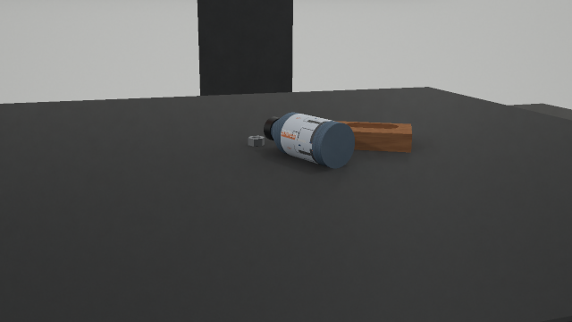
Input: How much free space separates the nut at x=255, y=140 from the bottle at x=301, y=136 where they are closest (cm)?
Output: around 1.7 centimeters
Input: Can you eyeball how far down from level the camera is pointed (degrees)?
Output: around 15°
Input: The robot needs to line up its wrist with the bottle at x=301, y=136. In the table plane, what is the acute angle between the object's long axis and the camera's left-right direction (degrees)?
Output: around 52°
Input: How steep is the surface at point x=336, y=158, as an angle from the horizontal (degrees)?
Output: around 90°
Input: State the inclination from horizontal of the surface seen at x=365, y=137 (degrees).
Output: around 89°
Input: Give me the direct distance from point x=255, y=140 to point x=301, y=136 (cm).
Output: around 11.2 centimeters
